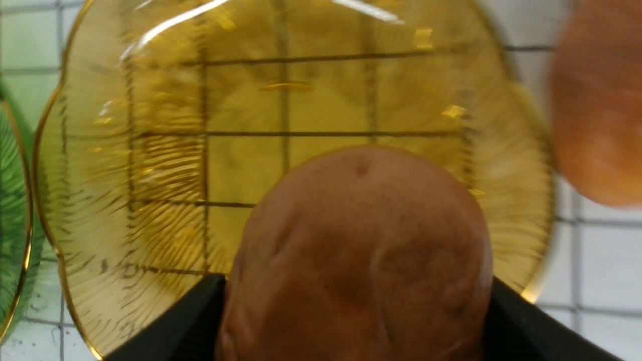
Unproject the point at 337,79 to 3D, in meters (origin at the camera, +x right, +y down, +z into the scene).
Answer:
(0.004, -0.057, 0.237)

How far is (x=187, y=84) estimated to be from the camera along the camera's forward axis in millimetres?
254

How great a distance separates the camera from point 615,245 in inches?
8.37

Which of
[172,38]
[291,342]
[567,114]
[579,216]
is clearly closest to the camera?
[291,342]

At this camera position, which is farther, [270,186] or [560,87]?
[270,186]

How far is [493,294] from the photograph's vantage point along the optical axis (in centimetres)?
9.9

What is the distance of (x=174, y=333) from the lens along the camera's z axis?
0.283 feet

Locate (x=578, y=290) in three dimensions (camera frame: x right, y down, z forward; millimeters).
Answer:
(117, 48, 216)

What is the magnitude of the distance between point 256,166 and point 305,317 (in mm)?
174

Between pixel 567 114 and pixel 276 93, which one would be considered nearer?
pixel 567 114

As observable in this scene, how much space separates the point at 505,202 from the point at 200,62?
0.572 feet

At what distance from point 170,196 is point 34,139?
0.319 ft

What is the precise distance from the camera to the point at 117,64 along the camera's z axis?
0.793 ft

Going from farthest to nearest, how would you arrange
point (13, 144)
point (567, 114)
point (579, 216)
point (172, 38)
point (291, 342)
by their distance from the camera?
1. point (13, 144)
2. point (172, 38)
3. point (579, 216)
4. point (567, 114)
5. point (291, 342)

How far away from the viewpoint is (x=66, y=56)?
0.23m

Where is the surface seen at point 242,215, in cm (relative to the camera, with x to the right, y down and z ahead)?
(-4.9, 1.5, 25.0)

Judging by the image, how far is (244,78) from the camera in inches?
9.77

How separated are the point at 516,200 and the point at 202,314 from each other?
0.515 ft

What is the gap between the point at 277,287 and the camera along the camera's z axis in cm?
8.4

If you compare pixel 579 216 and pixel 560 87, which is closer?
pixel 560 87

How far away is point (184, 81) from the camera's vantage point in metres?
0.25

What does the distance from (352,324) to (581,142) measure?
13.8 centimetres

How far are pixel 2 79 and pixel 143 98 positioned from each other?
108 millimetres
